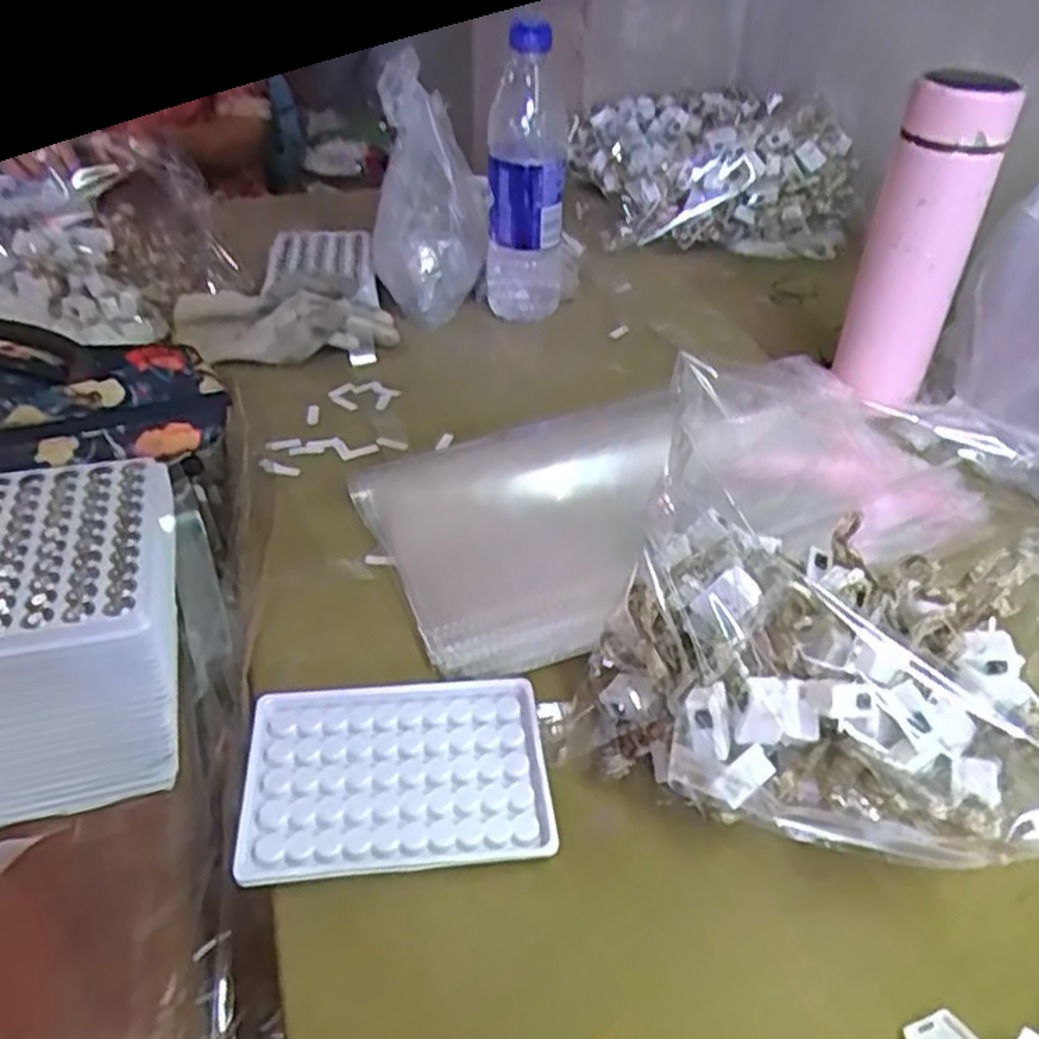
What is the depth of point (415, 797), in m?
0.382
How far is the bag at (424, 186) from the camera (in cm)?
73.8
